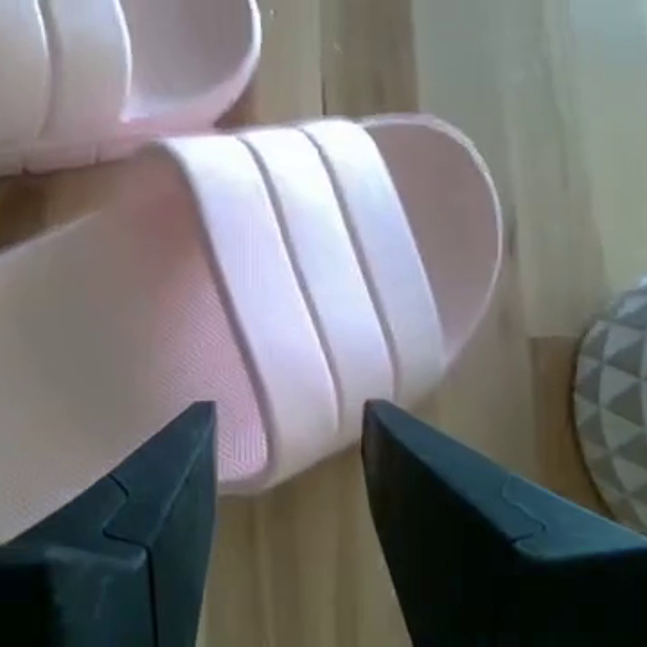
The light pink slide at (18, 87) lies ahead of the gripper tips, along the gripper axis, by 7 centimeters.
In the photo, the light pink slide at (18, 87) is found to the left of the gripper.
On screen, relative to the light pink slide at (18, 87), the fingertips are lower.
